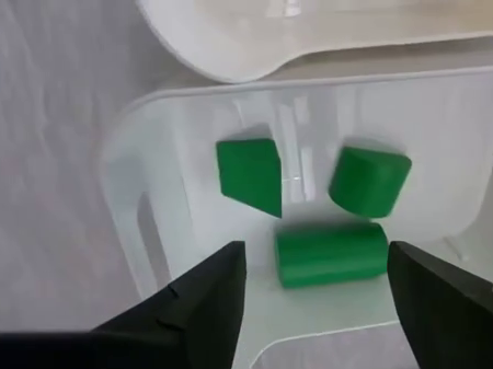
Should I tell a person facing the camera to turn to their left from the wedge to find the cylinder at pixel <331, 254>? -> Yes
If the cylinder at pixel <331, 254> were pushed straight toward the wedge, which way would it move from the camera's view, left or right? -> Left
